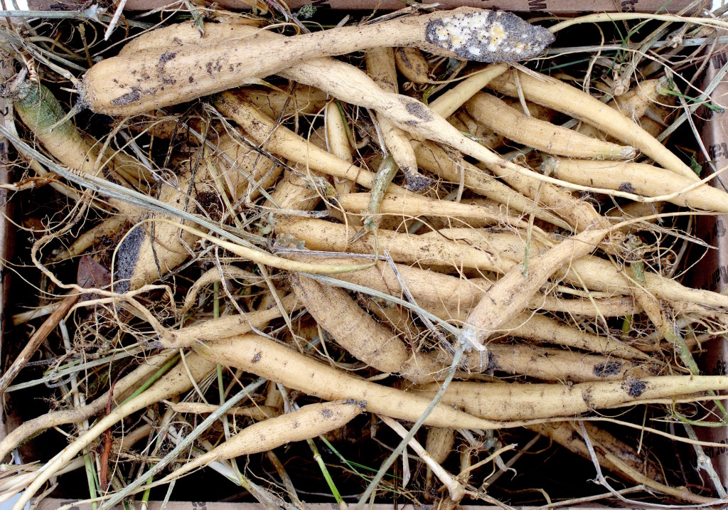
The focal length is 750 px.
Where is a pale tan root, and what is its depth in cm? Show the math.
Location: (237, 62)
Edges: (83, 92), (473, 13)
Span in pixels = sqrt((473 - 83)^2 + (92 - 13)^2) = 398 px
Actual span: about 18.0 cm
Depth = focal length * actual span / span in pixels = 750 * 18.0 / 398 = 33.9 cm
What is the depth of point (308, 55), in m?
0.342
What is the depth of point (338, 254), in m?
0.339
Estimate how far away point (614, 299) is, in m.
0.362
